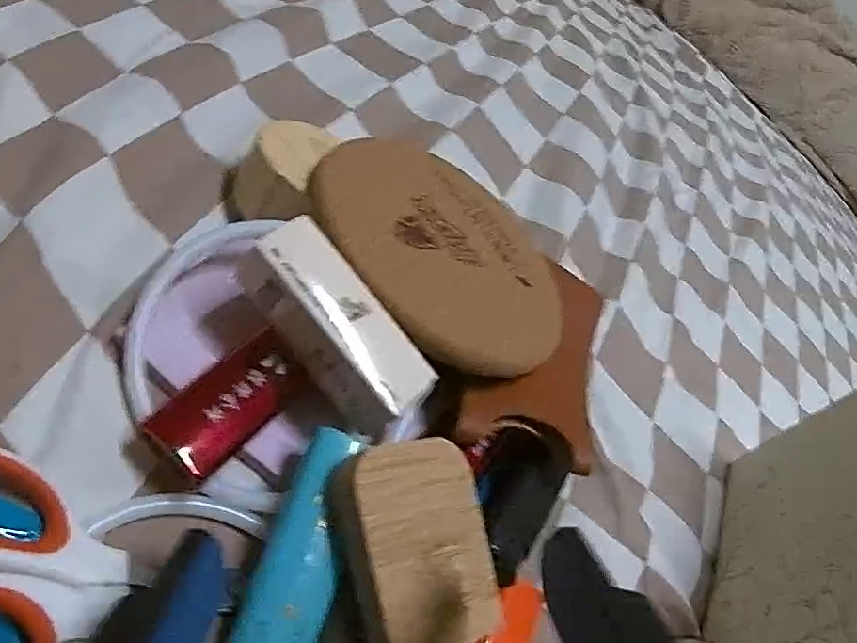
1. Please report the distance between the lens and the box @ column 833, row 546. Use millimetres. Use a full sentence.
The range from the camera to the box @ column 833, row 546 is 149 millimetres.
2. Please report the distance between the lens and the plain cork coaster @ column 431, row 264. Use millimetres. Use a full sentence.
The range from the camera to the plain cork coaster @ column 431, row 264 is 166 millimetres.
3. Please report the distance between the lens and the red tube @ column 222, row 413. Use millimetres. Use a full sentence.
The range from the camera to the red tube @ column 222, row 413 is 135 millimetres.
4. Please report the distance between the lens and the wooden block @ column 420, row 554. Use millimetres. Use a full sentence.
The range from the camera to the wooden block @ column 420, row 554 is 127 millimetres.
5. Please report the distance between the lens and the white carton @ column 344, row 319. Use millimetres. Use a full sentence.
The range from the camera to the white carton @ column 344, row 319 is 139 millimetres.
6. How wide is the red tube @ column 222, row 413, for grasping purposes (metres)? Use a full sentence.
The breadth of the red tube @ column 222, row 413 is about 0.021 metres.
